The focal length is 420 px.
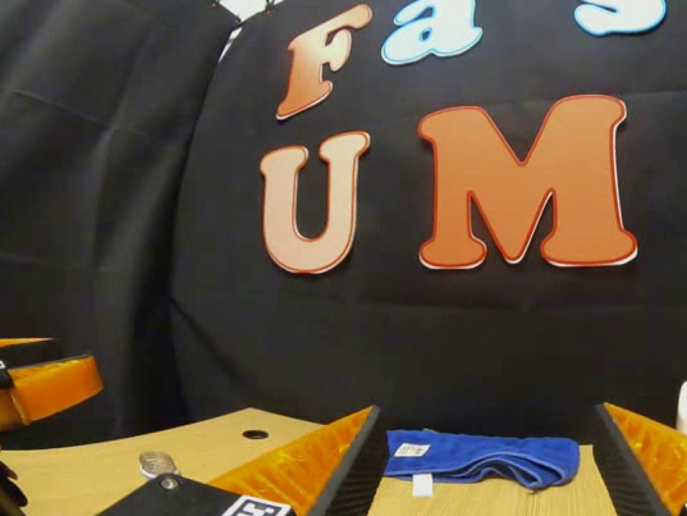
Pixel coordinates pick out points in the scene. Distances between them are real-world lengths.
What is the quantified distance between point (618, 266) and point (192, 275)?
0.968 metres

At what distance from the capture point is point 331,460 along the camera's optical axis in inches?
4.41

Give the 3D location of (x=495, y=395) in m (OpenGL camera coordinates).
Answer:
(0.233, -0.261, -0.603)

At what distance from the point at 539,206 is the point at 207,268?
0.788 metres

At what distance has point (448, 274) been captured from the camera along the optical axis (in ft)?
2.096

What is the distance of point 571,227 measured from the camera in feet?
1.702

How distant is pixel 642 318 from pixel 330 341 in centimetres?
55.3

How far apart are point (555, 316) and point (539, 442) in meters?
0.248

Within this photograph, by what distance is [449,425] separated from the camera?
0.656 meters

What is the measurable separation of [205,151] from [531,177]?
2.892ft

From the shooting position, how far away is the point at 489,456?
51.7 cm

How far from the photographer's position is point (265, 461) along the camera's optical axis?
10.4 centimetres

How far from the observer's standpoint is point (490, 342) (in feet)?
1.978

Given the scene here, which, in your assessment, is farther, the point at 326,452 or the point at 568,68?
the point at 568,68

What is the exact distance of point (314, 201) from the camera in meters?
0.809

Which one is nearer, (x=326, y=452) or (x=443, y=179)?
(x=326, y=452)

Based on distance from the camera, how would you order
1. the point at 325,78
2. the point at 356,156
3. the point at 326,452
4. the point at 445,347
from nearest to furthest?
1. the point at 326,452
2. the point at 445,347
3. the point at 356,156
4. the point at 325,78

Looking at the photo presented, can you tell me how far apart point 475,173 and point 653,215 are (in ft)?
0.950

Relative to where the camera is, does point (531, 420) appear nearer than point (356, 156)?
Yes

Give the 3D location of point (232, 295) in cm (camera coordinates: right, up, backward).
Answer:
(-26.8, -9.8, -93.7)

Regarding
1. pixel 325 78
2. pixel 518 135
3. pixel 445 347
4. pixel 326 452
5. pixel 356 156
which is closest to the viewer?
pixel 326 452

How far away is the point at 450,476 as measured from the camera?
0.541m

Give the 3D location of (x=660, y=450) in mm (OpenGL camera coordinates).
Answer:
(82, -66, -77)
